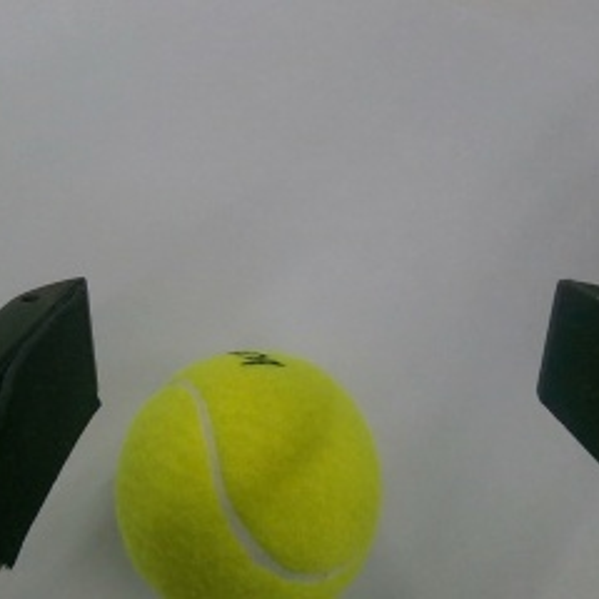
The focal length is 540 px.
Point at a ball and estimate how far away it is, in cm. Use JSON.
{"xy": [250, 477], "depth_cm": 11.1}
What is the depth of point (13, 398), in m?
0.072
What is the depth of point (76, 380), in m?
0.093
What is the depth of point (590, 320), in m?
0.089
